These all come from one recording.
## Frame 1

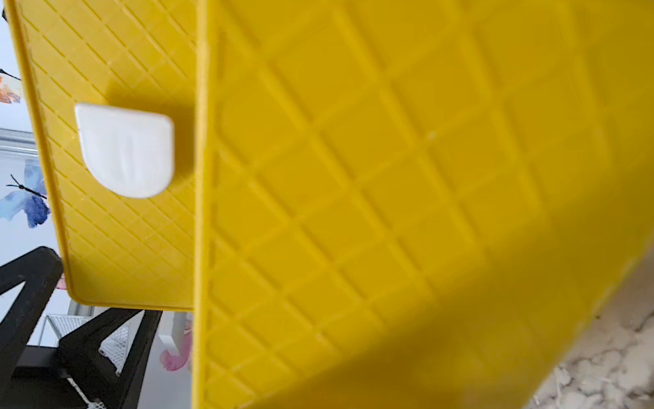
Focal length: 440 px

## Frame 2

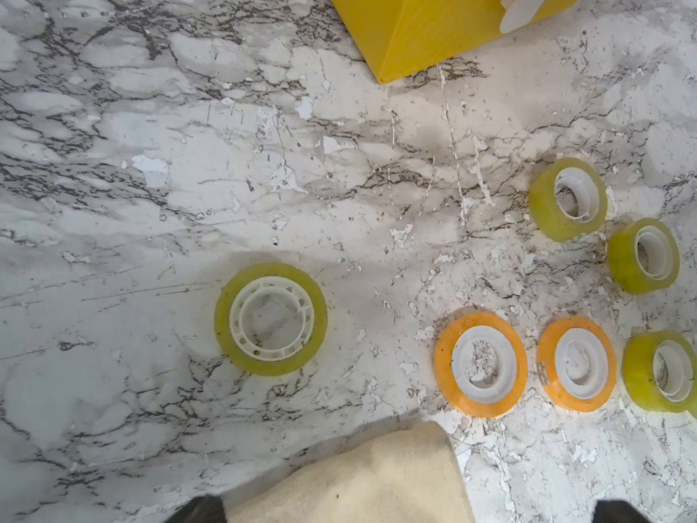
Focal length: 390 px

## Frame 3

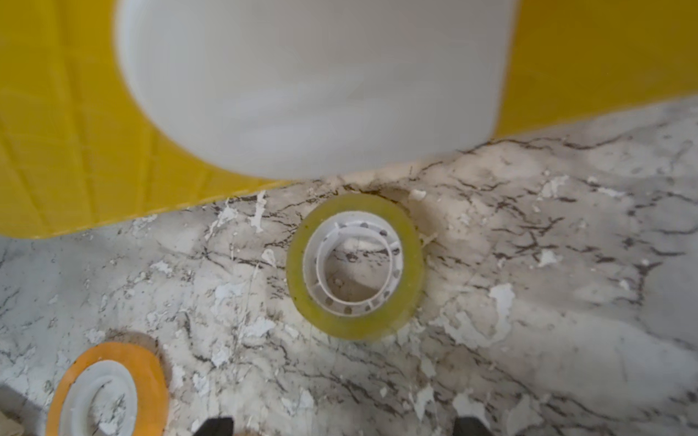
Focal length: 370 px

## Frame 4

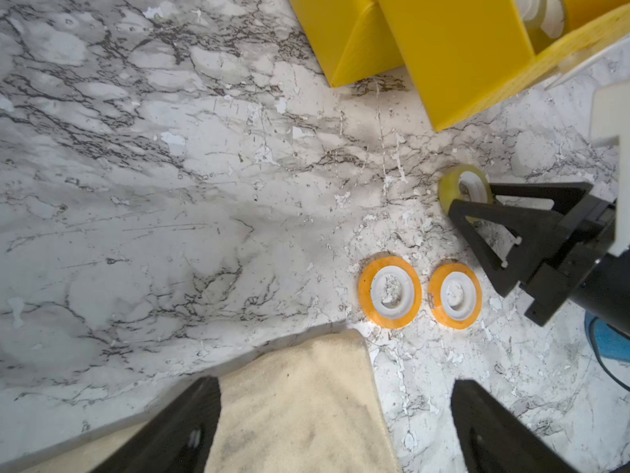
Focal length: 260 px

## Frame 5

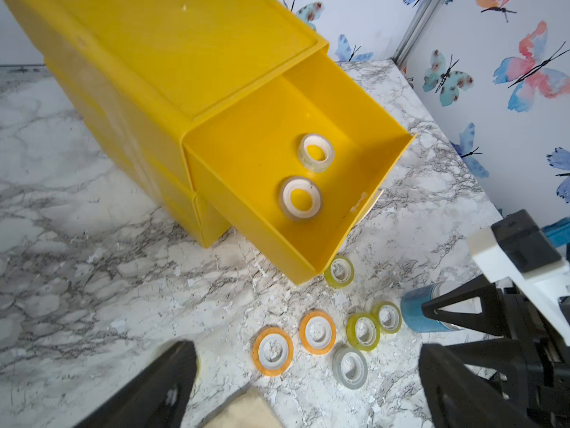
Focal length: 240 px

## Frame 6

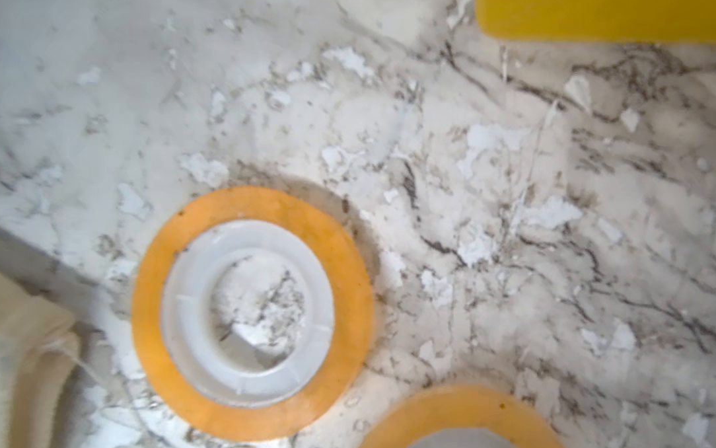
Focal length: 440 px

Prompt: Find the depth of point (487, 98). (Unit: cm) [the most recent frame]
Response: It's roughly 10.4 cm from the lens.

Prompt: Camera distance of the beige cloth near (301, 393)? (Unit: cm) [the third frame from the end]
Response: About 18.1 cm.

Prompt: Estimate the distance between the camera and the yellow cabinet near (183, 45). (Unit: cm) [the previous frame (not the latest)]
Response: 20.4 cm from the camera.

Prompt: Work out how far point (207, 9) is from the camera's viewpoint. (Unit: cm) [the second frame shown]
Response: Its depth is about 23.5 cm.

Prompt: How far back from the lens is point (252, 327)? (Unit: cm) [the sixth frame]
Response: Roughly 11.3 cm.

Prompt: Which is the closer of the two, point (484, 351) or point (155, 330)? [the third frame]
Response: Point (484, 351), I think.

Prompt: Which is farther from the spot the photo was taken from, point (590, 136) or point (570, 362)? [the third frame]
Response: That would be point (590, 136).

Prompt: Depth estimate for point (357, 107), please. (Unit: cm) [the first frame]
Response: It's about 5.3 cm away.

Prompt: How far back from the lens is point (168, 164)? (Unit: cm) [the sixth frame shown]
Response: Point (168, 164) sits about 12.1 cm away.

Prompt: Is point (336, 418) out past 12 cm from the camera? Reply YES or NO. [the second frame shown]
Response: YES

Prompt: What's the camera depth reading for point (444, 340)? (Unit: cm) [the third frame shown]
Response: 12.8 cm from the camera.

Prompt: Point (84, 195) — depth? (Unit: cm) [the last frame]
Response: The camera is 12.5 cm from point (84, 195).

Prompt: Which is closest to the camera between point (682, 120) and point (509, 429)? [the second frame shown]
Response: Looks like point (509, 429).

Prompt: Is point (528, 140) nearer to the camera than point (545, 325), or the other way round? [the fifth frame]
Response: The closer one is point (545, 325).

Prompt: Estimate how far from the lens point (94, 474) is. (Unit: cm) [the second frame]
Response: Close to 17.1 cm.

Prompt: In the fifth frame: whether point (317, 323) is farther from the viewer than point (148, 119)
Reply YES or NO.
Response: YES

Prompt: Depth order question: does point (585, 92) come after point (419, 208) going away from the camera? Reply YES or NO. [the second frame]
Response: YES

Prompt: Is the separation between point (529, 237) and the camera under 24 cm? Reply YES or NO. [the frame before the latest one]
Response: YES

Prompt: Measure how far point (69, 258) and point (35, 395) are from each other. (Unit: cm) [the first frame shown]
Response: It's about 9.8 cm.

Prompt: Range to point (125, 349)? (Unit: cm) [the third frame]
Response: 14.9 cm or so.

